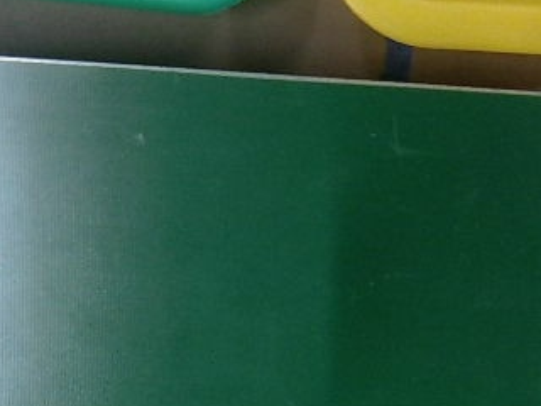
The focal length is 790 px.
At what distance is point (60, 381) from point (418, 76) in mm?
157

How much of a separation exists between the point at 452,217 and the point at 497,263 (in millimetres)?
18

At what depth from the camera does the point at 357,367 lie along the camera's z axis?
0.22m

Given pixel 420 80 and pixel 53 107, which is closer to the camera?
pixel 53 107

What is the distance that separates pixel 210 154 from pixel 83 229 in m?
0.04

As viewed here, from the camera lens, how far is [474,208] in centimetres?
21.5

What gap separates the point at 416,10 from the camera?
0.25 metres

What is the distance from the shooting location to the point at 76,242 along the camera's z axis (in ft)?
0.72

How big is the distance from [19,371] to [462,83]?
17.5 cm

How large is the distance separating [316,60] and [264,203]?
0.08 m

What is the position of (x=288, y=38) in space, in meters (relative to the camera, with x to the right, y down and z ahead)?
(0.006, -0.057, 0.279)

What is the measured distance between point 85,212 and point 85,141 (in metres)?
0.02

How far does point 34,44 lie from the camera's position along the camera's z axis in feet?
0.92

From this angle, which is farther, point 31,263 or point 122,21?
point 122,21

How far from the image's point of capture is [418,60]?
27.9cm

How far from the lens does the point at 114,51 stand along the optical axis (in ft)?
0.92

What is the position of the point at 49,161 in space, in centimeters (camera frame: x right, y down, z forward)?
(-6.0, -1.1, 21.6)

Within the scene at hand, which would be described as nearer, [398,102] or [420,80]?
[398,102]

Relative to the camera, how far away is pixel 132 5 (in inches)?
10.11

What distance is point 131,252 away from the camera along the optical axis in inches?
8.59

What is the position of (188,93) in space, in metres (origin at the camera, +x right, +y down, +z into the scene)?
(-0.022, -0.029, 0.213)
